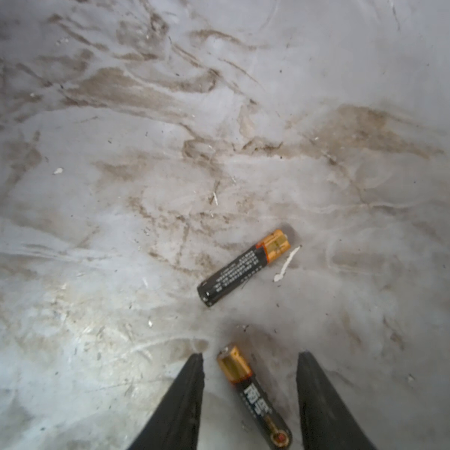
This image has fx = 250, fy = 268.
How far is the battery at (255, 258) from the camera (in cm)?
10.1
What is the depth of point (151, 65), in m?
0.122
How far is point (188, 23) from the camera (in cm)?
12.5
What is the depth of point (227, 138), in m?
0.121
